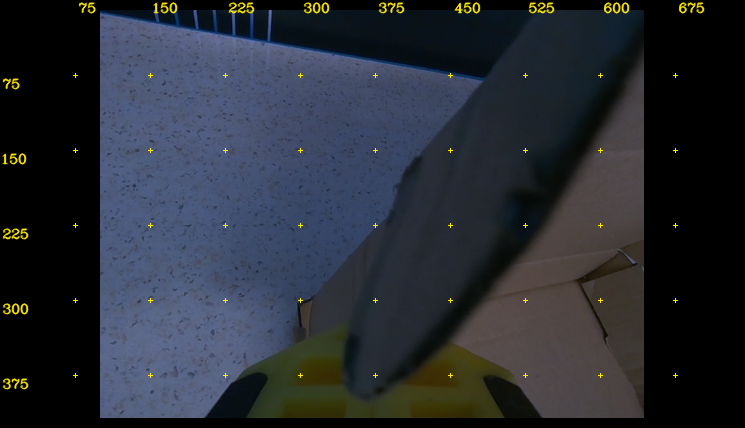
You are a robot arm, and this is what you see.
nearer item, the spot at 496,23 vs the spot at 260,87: The spot at 260,87.
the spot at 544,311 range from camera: 28.2 cm.
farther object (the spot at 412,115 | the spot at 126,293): The spot at 412,115.
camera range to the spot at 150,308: 21.8 cm.
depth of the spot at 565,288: 30.0 cm.
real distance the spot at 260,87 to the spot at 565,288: 33.8 cm.
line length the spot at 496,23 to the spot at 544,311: 33.2 cm.
